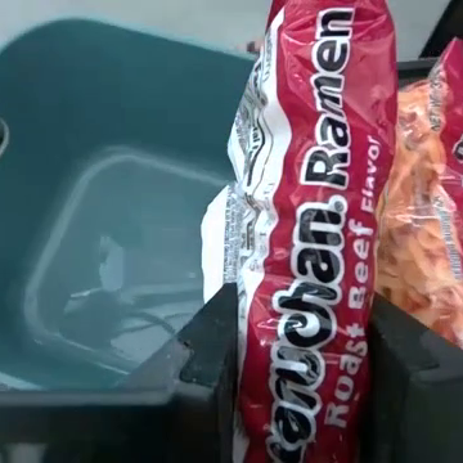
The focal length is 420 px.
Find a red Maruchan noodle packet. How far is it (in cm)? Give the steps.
Position in the image: (311, 136)
Edge pixels: (241, 228), (376, 233)
Span in pixels = √((376 - 241)² + (233 - 228)²) = 135 px
Physical span ≈ 2.5 cm
Depth = focal length × physical span / span in pixels = 420 × 2.5 / 135 = 7.8 cm
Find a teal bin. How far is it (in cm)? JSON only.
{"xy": [31, 296], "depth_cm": 20.2}
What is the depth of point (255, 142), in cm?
8.3
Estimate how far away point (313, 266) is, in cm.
7.1
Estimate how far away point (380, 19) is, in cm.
7.4
